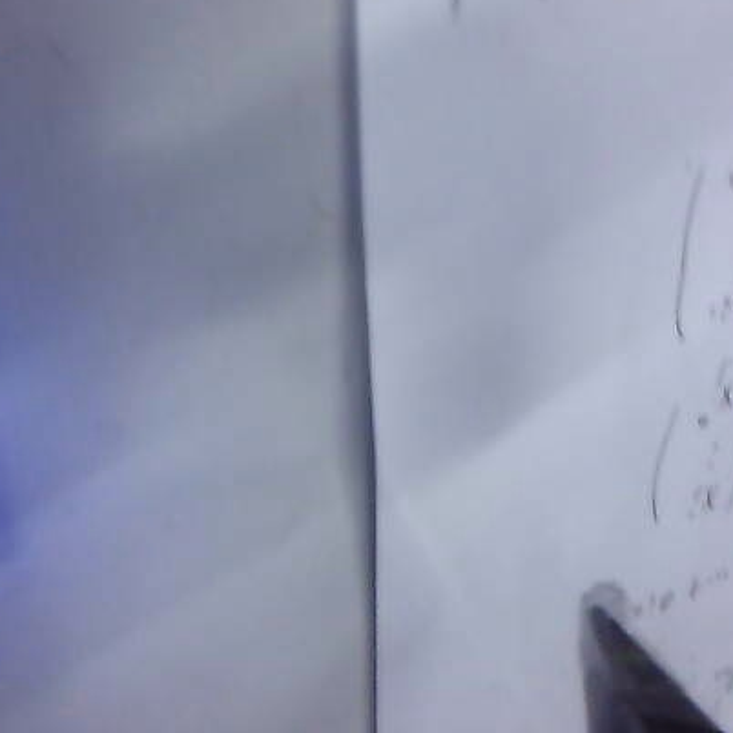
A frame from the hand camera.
(1) How far is the paper at 648,75 laterally from where the fingertips are (inches)?
Solution: 2 inches right.
(2) For the tool to point directly at the paper at 648,75, does it move up or down in the camera picture?
Solution: Up.
(3) how far do the fingers have to go forward to get to the paper at 648,75
[inches]
Solution: 2 inches.
